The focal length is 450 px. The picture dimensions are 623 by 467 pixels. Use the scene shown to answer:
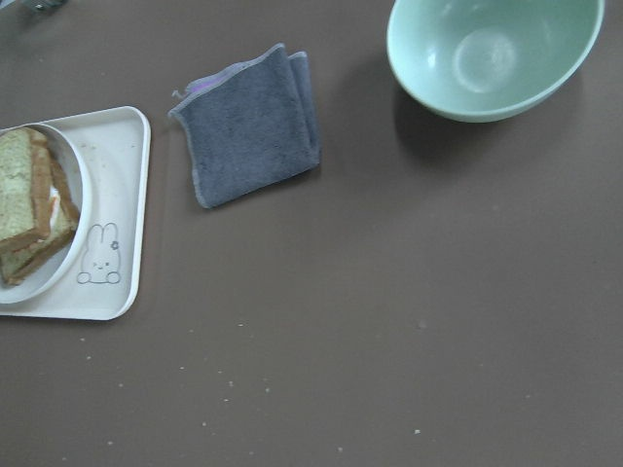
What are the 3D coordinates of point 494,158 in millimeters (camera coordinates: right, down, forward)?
(137, -56, 338)

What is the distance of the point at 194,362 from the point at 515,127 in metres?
0.334

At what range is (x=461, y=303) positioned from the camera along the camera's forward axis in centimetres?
33.2

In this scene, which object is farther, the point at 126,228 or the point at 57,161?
the point at 57,161

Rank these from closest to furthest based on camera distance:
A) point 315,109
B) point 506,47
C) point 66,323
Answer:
point 506,47, point 315,109, point 66,323

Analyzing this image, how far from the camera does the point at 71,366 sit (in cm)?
46.7

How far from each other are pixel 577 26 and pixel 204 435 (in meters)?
0.424

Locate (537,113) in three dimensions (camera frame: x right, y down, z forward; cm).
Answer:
(16.6, -8.7, 33.1)

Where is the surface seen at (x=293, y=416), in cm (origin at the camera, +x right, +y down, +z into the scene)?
(-1.6, 15.2, 36.9)

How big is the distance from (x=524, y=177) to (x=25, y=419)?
0.543m

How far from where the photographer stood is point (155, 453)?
413 mm

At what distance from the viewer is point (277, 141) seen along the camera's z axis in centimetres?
40.0

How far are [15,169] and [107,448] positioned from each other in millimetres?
299

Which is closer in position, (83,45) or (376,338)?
(376,338)

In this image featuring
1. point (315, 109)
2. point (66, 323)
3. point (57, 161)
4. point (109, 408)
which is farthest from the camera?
point (57, 161)

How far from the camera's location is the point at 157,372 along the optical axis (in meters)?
0.425

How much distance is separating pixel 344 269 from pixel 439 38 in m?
0.195

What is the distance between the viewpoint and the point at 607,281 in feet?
0.984

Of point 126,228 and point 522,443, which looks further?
point 126,228

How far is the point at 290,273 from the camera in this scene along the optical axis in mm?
388

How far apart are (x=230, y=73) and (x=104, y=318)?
0.268 metres

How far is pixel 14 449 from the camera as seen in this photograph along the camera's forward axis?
0.480 meters

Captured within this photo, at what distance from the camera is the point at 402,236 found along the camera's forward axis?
0.356 meters
